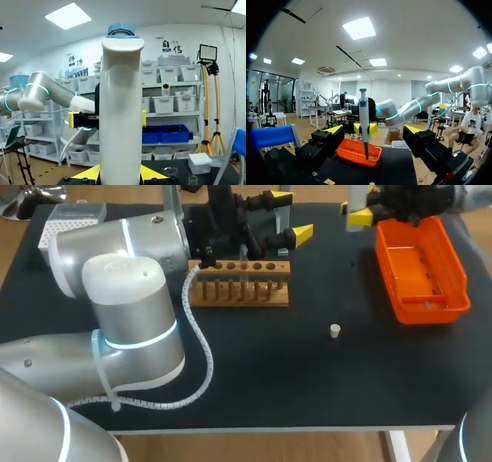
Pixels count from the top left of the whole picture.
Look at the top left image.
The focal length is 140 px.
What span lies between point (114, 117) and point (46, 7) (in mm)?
2318

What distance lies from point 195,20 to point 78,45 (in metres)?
2.508

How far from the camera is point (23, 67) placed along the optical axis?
3469mm

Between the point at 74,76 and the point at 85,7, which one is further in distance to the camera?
the point at 74,76

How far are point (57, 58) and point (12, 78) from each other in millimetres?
1284

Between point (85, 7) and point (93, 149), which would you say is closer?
point (85, 7)

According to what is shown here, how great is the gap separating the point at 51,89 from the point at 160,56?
2210mm

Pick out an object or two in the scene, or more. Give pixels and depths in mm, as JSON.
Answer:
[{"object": "pipette", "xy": [119, 139], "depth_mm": 73}]

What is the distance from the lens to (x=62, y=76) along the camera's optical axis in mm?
2997

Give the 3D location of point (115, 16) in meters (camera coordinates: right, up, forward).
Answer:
(-0.121, 1.348, 2.220)

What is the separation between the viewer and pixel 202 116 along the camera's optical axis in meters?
2.129

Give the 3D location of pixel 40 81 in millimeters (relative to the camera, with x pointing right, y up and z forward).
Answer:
(-378, 62, 570)

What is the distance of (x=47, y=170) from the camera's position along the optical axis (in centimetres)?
202.1

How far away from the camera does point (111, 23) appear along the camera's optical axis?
2.467m

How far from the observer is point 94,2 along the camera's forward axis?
1768 millimetres

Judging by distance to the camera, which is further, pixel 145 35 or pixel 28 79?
pixel 28 79

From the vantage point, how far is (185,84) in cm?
183.3

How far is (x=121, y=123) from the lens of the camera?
75 mm
